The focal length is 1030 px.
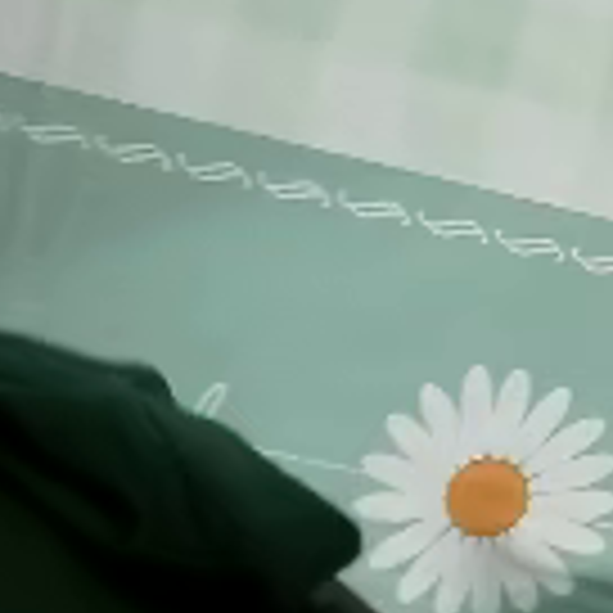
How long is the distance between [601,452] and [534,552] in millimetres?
57

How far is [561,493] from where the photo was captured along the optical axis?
19.26 inches

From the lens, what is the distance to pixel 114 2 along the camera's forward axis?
17.74 inches

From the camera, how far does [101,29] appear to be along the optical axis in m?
0.451

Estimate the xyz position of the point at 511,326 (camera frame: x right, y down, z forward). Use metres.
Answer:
(0.094, 0.010, 0.479)

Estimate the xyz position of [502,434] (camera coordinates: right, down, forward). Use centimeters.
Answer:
(9.2, 6.0, 48.3)

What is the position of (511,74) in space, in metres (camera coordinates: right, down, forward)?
(0.090, -0.102, 0.469)

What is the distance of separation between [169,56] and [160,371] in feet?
0.455

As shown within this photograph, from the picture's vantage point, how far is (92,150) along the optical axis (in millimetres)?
456

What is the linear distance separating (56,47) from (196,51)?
0.060 meters

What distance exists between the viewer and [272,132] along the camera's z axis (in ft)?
1.518

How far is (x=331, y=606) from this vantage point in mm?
166

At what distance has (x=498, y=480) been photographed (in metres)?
0.485

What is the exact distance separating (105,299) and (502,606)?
0.787ft

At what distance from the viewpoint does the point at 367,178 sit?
46.9cm

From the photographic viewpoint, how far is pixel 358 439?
47.7 centimetres

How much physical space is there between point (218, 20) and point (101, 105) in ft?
0.206

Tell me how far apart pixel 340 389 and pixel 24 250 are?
0.155 m
